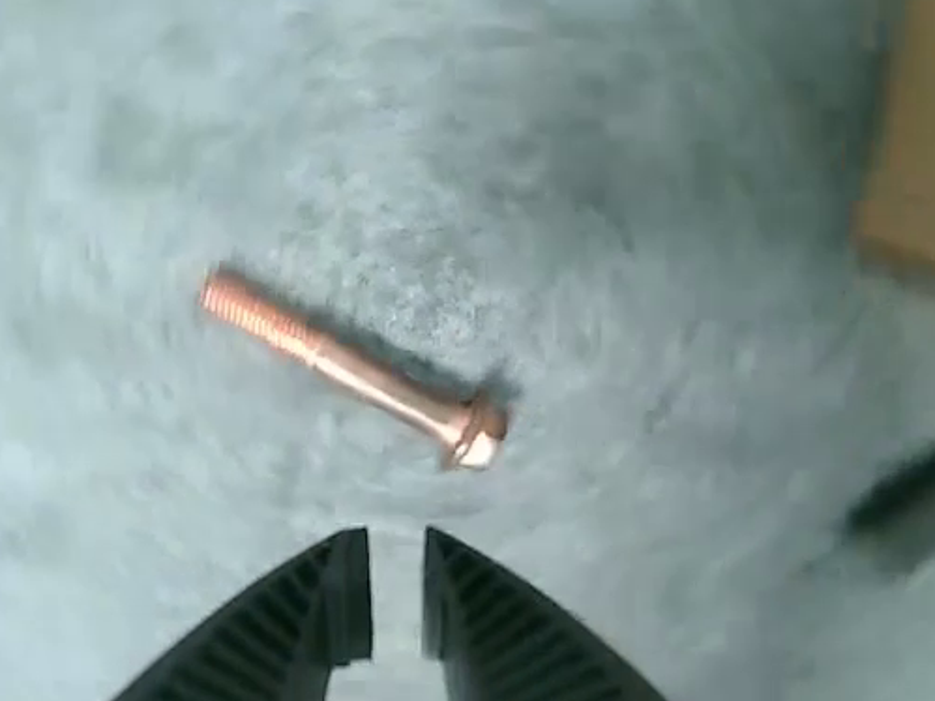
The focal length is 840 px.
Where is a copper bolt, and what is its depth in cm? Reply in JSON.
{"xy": [349, 372], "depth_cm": 19.6}
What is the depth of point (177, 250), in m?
0.188
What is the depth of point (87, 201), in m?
0.185
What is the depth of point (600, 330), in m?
0.196
